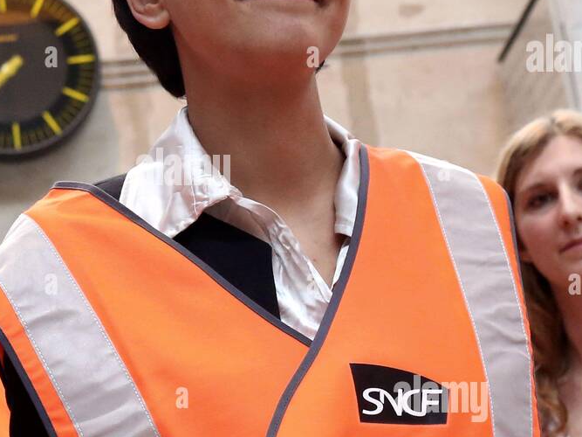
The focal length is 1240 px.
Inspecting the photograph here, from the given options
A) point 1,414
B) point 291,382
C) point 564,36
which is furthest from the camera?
point 564,36

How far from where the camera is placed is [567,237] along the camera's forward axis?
151 centimetres

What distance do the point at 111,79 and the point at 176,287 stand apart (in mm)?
3896

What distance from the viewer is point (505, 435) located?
0.88 meters

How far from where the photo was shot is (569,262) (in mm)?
1493

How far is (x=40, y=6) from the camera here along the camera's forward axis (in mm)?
4623

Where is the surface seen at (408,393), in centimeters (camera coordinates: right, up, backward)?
(8, -12, -85)

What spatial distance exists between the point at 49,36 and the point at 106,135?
43cm

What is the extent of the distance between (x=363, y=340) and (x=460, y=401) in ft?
0.26

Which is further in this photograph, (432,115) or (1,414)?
(432,115)

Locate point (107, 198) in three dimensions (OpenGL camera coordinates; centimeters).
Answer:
(-14, 1, -94)

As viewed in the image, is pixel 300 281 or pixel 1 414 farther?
pixel 1 414

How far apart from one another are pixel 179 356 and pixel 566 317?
815 millimetres

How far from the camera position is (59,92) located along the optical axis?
457 cm

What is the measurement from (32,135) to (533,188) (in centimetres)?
318

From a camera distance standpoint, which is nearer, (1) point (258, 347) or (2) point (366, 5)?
(1) point (258, 347)

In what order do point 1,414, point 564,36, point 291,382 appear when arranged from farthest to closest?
point 564,36 > point 1,414 > point 291,382

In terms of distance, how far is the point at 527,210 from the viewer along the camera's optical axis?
1589mm

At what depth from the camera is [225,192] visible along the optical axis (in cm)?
94

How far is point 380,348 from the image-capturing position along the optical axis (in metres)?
0.86

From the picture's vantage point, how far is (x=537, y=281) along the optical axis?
1574 mm

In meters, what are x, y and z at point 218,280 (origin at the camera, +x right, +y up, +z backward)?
(-0.05, -0.04, -0.89)

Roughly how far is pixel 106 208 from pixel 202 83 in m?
0.15
